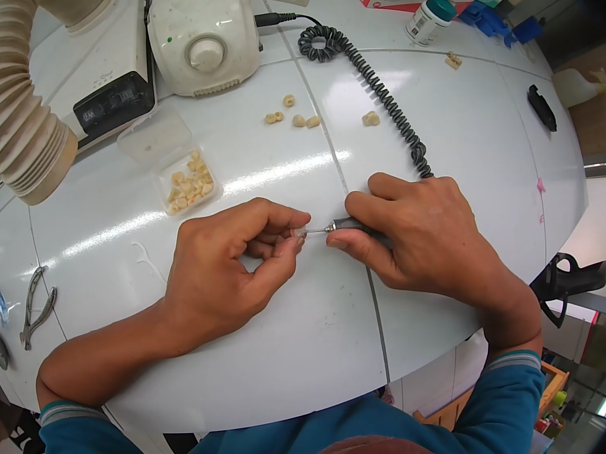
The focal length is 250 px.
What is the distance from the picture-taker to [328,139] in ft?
0.781

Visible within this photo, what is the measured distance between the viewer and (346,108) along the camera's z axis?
0.787 feet

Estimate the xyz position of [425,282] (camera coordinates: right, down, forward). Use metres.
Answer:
(0.101, 0.044, 0.181)

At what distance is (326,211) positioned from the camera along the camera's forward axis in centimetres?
23.8

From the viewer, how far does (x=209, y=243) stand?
0.148m

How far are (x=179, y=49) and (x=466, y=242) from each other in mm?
288

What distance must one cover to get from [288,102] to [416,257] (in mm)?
185

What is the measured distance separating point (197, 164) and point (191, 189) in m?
0.024

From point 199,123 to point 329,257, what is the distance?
186 mm

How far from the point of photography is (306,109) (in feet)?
0.762

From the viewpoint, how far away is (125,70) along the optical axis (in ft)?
0.462

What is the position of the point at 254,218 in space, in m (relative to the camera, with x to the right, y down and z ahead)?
(-0.033, -0.006, 0.165)

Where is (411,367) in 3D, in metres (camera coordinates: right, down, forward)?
(0.148, 0.182, 0.267)

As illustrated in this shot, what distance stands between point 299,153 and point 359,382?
26.9cm

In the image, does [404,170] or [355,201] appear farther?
[404,170]

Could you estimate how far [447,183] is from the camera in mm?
193

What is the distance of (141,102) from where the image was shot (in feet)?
0.535

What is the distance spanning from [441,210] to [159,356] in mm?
259

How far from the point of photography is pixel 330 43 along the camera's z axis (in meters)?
0.216

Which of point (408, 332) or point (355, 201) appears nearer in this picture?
point (355, 201)
